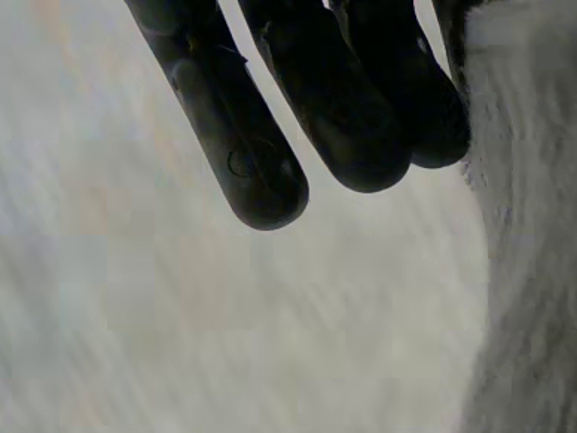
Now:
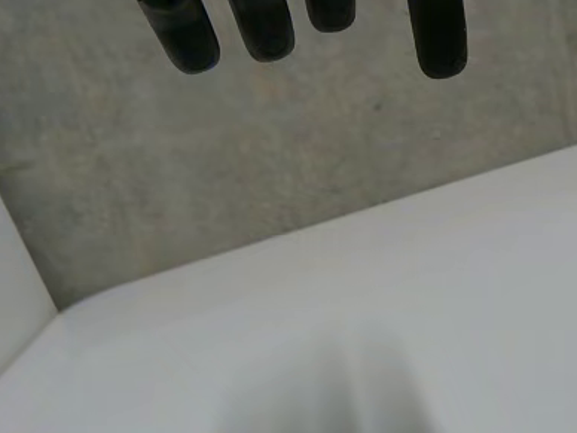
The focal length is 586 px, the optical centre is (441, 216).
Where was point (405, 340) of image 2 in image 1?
out of view
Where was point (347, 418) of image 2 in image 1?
out of view
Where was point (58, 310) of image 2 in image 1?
out of view
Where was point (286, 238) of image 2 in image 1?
out of view
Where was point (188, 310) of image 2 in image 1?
out of view
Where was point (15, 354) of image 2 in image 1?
out of view
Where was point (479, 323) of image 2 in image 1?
out of view
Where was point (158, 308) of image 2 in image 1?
out of view
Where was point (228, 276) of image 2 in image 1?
out of view
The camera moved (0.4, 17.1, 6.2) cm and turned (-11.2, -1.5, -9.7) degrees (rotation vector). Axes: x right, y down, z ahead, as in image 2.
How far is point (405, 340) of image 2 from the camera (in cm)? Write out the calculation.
In image 1: out of view, so can't triangulate
Estimated depth ≈ 33.4 cm
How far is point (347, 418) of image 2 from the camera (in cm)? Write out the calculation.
In image 1: out of view, so can't triangulate
Estimated depth ≈ 27.8 cm
